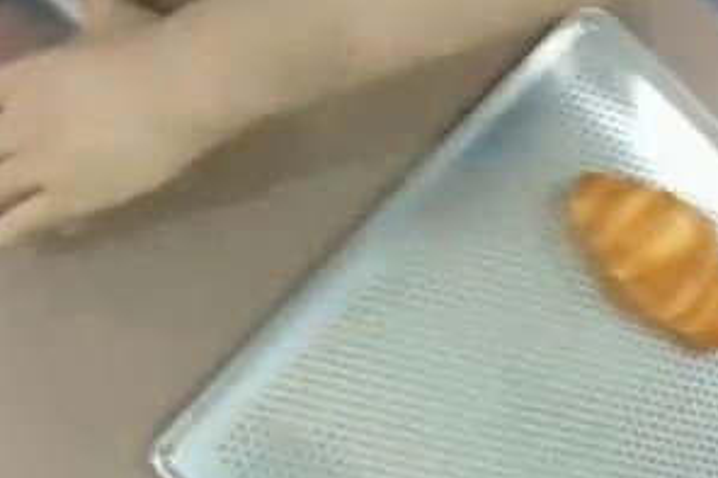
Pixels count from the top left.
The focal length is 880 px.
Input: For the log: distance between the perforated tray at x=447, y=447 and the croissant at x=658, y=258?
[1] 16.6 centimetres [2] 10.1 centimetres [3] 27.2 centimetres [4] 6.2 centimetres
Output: 1
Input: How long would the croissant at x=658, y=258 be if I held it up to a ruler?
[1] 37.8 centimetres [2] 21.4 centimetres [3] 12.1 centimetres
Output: 3
